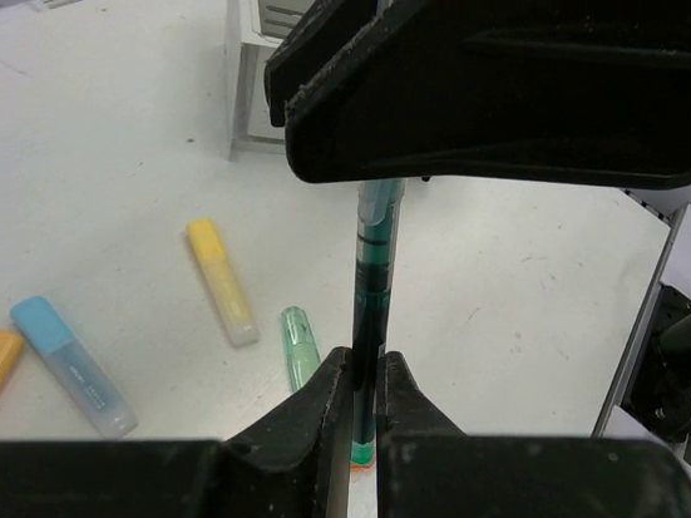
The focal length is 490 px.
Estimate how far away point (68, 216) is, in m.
0.402
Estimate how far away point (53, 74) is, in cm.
47.1
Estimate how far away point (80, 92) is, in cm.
47.1
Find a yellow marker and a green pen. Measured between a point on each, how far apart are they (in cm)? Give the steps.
Yellow marker: at (202, 232), depth: about 41.7 cm
Green pen: at (302, 356), depth: about 39.5 cm
Difference in the image plane: about 13.6 cm
Depth difference = 41.7 - 39.5 = 2.2 cm
Distance = sqrt(difference in the image plane^2 + depth difference^2) = sqrt(13.6^2 + 2.2^2) = 13.8 cm
